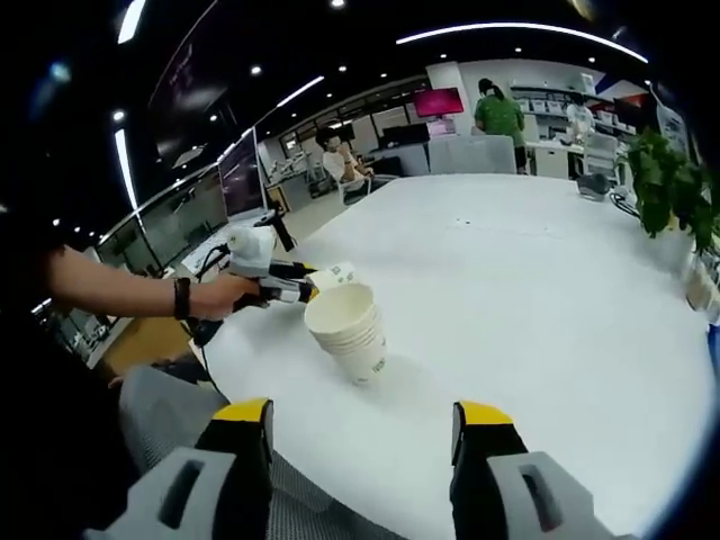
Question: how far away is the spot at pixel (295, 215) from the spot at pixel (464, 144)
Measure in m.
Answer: ~3.87 meters.

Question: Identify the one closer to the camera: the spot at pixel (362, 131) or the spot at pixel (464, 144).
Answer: The spot at pixel (464, 144).

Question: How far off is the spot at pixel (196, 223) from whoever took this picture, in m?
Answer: ~4.54 meters.

